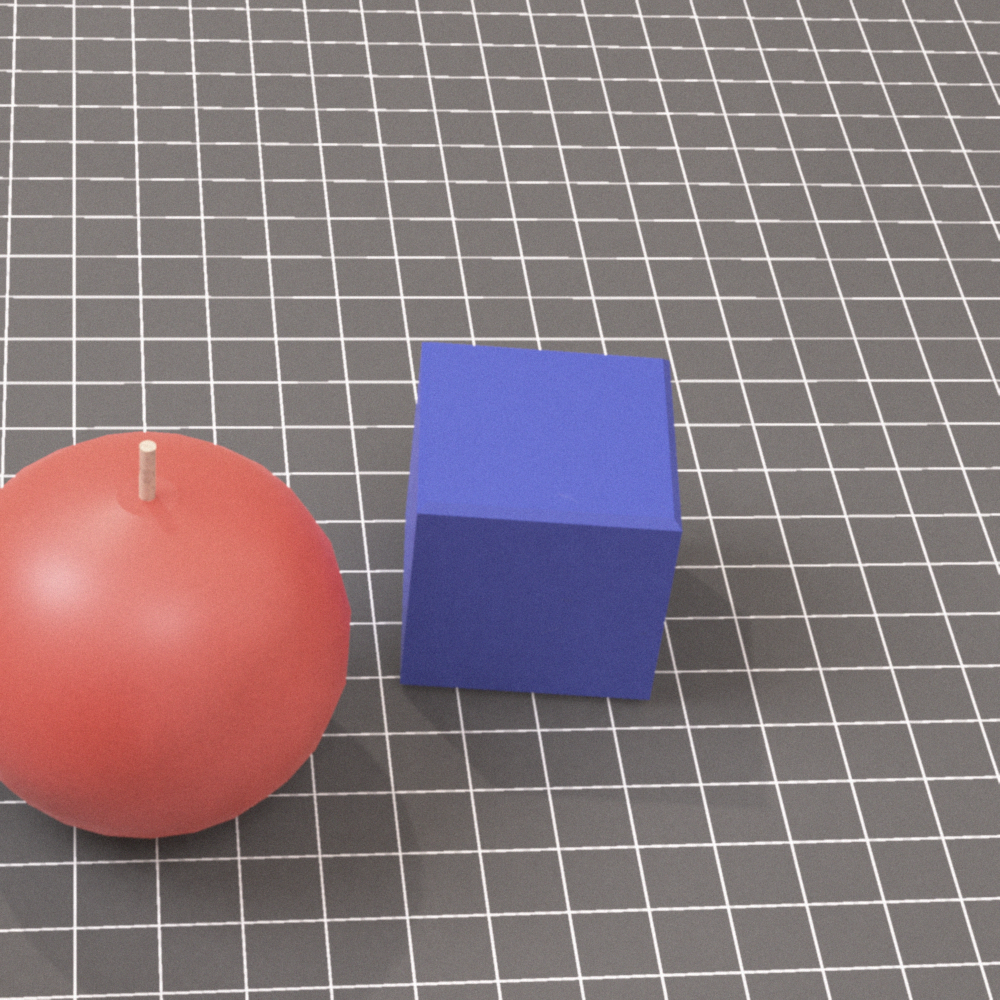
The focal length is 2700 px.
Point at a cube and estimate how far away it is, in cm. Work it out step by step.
Location: (539, 521)
Edge pixels: (532, 692), (554, 351)
Apparent size = sqrt((554 - 532)^2 + (692 - 351)^2) = 342 px
Physical size: about 5.9 cm
Distance = focal length * physical size / apparent size = 2700 * 5.9 / 342 = 46.6 cm
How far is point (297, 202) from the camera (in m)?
0.567
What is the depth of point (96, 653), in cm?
39.8
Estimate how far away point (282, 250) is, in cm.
55.5
